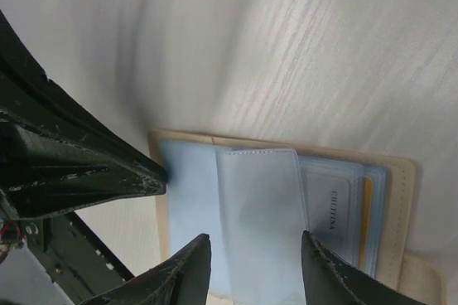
> Say how far the tool tip is from the grey card at (333,213). Measure in centimetres.
Roughly 3.7 cm.
